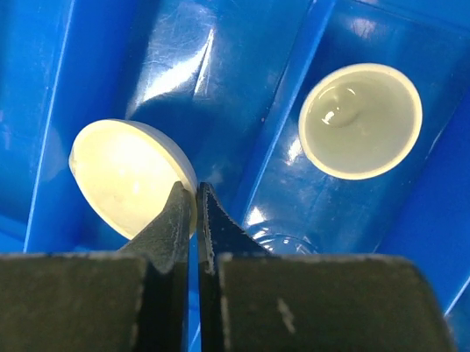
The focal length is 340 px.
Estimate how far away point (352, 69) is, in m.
0.126
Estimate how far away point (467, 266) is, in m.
0.122
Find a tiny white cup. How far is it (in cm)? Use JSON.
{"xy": [360, 116], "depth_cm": 15.7}
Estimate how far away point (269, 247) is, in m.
0.193
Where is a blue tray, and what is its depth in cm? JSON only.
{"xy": [200, 36], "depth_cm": 16.8}
